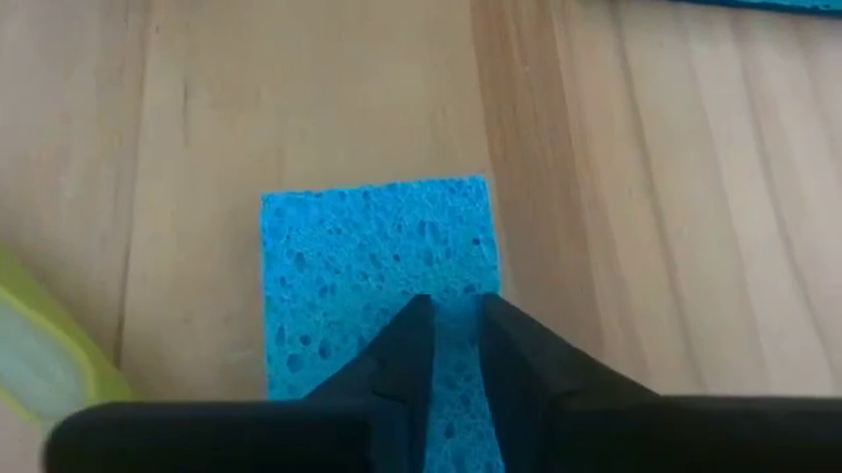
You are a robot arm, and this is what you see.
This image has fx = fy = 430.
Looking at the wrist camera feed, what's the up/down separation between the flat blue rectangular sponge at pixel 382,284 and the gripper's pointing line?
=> up 0.006 m
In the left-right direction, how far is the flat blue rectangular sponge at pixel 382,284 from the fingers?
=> left 0.020 m
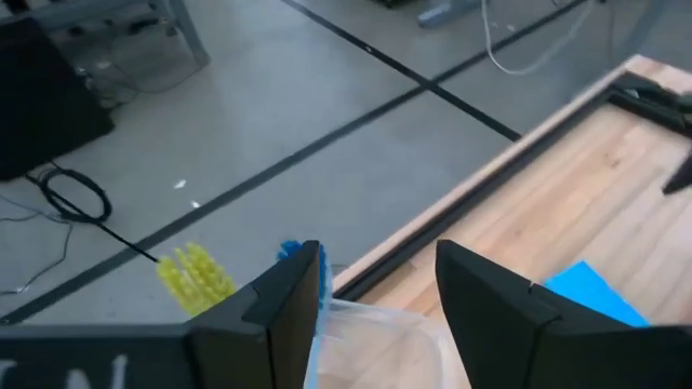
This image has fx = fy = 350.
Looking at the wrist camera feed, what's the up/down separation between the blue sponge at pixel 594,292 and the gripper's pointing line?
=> down 0.181 m
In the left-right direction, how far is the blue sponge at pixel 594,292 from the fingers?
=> right 0.269 m
